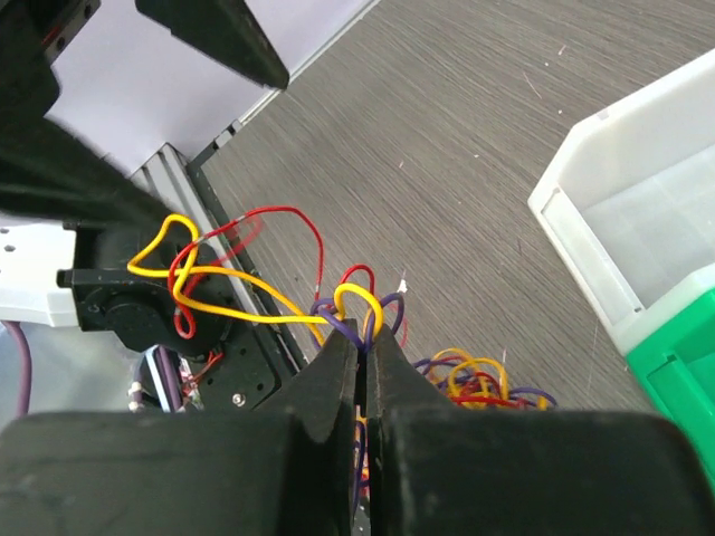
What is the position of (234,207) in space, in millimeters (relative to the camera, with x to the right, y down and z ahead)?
(-133, -66, 530)

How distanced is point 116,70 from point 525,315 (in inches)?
20.94

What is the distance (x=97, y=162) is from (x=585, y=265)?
0.257 metres

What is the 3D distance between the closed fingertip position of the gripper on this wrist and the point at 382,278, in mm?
250

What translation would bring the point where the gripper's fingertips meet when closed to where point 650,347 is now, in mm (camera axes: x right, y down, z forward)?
(151, 21, 94)

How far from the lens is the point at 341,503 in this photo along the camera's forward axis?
62 mm

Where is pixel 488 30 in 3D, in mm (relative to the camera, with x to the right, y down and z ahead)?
(126, -227, 459)

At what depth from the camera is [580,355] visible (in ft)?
0.985

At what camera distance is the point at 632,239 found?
1.028 ft

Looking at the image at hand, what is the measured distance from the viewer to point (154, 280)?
342 millimetres

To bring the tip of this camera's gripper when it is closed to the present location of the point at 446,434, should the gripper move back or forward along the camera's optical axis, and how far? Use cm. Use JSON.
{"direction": "back", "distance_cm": 11.6}

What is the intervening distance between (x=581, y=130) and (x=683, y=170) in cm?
9.5

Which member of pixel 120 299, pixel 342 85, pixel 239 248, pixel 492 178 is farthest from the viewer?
pixel 342 85

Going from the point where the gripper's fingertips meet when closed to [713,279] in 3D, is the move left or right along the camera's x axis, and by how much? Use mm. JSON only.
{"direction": "right", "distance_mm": 162}

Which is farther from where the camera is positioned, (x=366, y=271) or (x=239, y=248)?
(x=239, y=248)

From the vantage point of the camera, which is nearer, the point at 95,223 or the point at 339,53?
the point at 95,223

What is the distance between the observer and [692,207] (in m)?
0.304

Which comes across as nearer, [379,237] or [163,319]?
[163,319]

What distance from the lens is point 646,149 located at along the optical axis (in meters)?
0.298

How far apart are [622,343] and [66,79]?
0.611m

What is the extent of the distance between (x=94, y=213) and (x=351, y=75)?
0.403 metres

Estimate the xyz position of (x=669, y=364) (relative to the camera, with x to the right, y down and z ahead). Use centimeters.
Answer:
(15.7, 4.9, 23.6)

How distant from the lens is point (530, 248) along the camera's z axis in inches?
13.64

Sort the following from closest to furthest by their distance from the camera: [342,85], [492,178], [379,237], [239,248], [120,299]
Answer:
1. [120,299]
2. [492,178]
3. [379,237]
4. [239,248]
5. [342,85]

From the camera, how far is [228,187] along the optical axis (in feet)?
1.804

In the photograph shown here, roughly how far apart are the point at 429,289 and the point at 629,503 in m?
0.344

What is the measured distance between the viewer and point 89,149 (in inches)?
6.41
